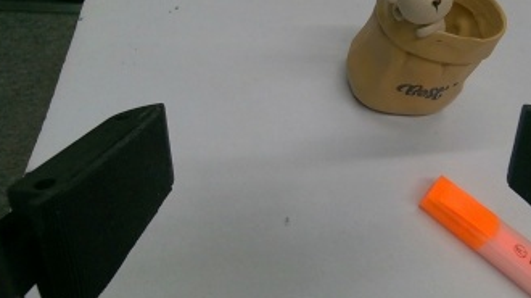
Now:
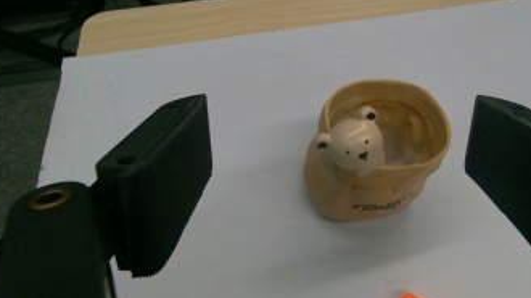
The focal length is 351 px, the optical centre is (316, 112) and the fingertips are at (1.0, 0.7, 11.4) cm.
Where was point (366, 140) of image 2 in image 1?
out of view
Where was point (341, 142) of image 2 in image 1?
out of view
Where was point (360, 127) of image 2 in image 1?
out of view
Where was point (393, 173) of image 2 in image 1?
[451, 41]
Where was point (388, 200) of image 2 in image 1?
[434, 84]
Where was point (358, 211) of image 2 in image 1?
[400, 95]
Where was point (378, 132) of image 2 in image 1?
out of view
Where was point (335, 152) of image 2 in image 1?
out of view
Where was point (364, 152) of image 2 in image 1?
out of view
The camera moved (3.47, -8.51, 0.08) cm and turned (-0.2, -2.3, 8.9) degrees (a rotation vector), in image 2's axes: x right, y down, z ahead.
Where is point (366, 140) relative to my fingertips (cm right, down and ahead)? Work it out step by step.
In image 1: out of view, so can't triangulate
Estimated depth ~ 17.3 cm
Right of the camera = (x - centre x) * depth / focal length = (366 - 316) * 17.3 / 351 = 2.5 cm
Down from the camera = (y - centre y) * depth / focal length = (140 - 112) * 17.3 / 351 = 1.4 cm
Offset = (right, down, depth) - fingertips = (2.5, 1.4, 17.3) - (1.0, 0.7, 11.4) = (1.5, 0.7, 5.9) cm
Would the fingertips close on that exact spot? no
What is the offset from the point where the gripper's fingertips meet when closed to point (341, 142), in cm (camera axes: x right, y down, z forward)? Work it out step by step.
In image 1: out of view, so can't triangulate
Estimated depth ~ 17.4 cm
Right of the camera = (x - centre x) * depth / focal length = (341 - 316) * 17.4 / 351 = 1.2 cm
Down from the camera = (y - centre y) * depth / focal length = (142 - 112) * 17.4 / 351 = 1.5 cm
Offset = (right, down, depth) - fingertips = (1.2, 1.5, 17.4) - (1.0, 0.7, 11.4) = (0.2, 0.8, 6.0) cm
Would the fingertips close on that exact spot? no
